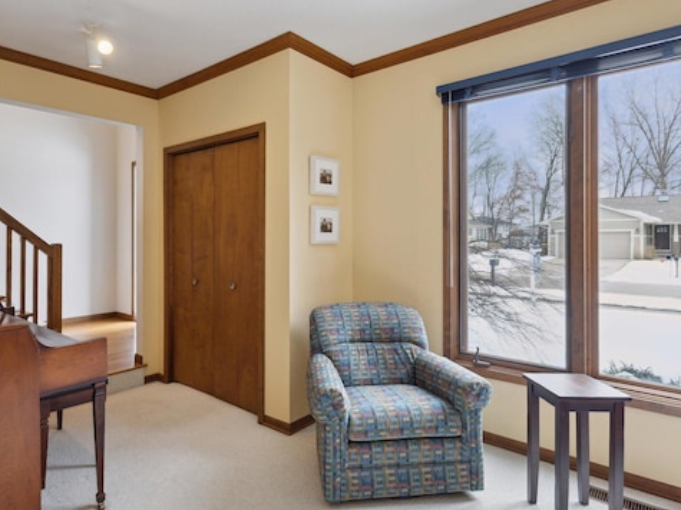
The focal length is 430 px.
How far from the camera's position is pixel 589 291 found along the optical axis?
2.54 metres

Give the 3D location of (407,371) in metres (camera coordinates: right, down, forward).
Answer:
(0.39, 0.70, 2.63)

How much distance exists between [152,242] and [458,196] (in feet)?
8.59

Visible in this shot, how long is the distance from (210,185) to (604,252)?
2715 mm

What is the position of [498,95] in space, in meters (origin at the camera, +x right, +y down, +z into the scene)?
(0.98, -1.01, 2.77)

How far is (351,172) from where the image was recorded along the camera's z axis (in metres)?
3.36

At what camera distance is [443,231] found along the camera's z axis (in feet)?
9.66

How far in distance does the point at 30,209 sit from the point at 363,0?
4.72m

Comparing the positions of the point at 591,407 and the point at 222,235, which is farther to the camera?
the point at 222,235

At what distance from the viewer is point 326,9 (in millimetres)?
2470

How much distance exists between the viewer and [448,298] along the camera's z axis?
2.95 m

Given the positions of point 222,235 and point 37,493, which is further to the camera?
point 222,235

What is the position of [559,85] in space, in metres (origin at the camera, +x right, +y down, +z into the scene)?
(1.26, -0.99, 2.59)

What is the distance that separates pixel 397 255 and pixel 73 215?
14.9ft

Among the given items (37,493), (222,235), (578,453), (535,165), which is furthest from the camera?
(222,235)

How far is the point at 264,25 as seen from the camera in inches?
103

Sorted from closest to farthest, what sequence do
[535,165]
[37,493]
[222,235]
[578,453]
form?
[37,493] < [578,453] < [535,165] < [222,235]

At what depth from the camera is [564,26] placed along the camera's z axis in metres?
2.51

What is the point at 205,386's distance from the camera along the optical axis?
11.4ft

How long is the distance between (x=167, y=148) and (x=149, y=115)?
36cm

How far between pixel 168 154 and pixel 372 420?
2.85 meters

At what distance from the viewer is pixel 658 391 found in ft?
7.76
